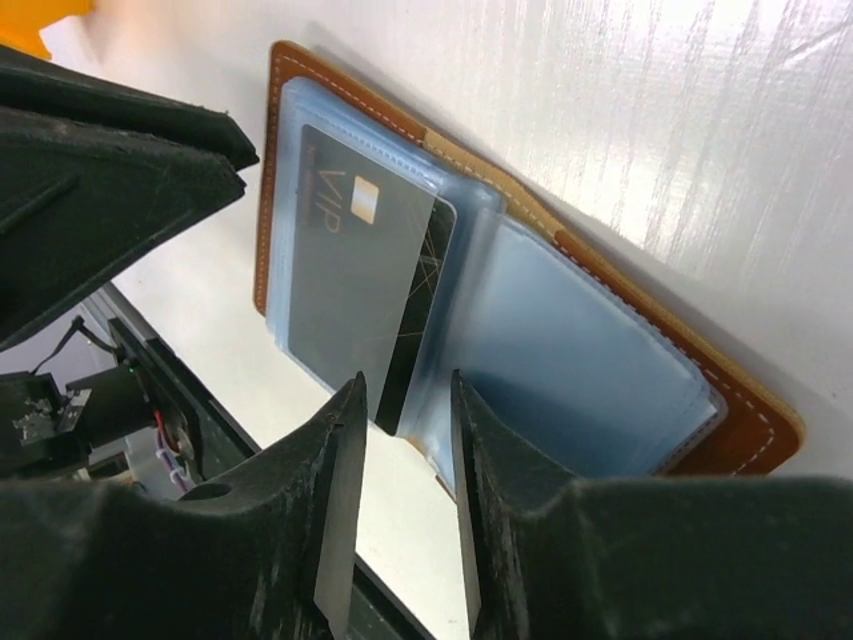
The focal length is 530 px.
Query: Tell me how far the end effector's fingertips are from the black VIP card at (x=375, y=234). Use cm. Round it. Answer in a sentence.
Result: That's about 5 cm.
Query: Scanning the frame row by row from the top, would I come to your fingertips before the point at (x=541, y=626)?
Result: Yes.
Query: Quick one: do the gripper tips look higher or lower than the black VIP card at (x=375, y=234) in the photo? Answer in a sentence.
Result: The gripper tips are lower in the photo.
